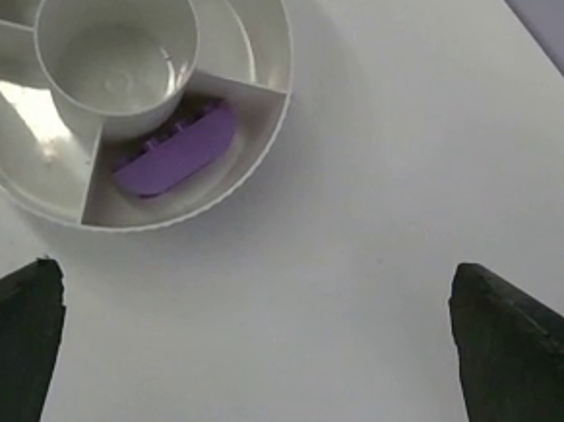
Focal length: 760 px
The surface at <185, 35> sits 30.8 centimeters from the camera.
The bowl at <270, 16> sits 34.3 centimeters from the camera.
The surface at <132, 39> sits 37.2 centimeters from the camera.
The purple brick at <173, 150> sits 34.6 centimeters from the camera.
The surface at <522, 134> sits 45.3 centimeters from the camera.
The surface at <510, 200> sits 45.0 centimeters from the camera.
